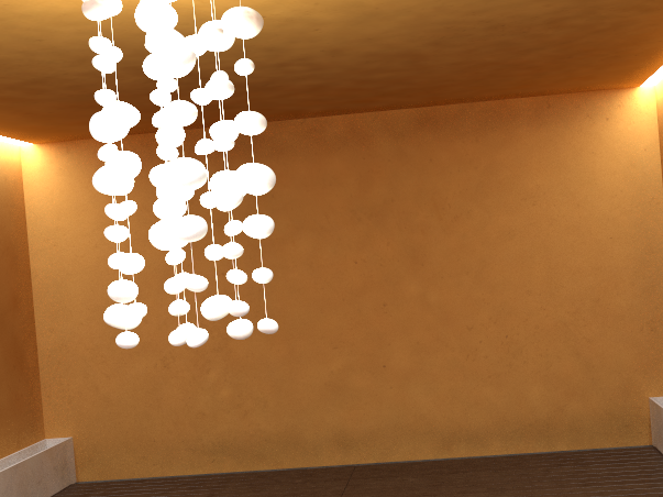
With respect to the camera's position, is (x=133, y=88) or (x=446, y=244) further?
(x=446, y=244)

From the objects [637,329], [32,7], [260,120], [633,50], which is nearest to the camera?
[260,120]

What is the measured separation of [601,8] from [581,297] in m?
3.41

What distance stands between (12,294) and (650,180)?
544cm

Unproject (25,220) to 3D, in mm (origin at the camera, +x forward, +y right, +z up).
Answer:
(8726, -2686, 244)

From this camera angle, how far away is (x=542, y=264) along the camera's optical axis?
8158mm

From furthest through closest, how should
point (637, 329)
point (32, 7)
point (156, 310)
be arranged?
point (156, 310)
point (637, 329)
point (32, 7)

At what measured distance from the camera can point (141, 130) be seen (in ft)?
27.5

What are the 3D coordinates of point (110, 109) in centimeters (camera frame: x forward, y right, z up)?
(376, -84, 53)

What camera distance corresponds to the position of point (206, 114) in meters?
7.84

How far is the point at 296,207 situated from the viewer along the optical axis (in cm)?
843

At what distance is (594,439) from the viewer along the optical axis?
810cm

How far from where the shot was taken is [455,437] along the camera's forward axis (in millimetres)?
8247

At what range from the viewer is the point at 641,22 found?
18.6 feet

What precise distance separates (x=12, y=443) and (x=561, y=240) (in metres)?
4.85

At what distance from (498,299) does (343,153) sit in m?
1.82

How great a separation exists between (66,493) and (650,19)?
5.88 metres

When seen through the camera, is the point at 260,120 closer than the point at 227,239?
Yes

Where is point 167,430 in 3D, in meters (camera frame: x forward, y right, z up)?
(8.57, -1.43, -1.59)

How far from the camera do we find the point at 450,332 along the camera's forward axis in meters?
8.26

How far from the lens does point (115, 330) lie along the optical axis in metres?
8.63

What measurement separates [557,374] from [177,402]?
10.8 feet
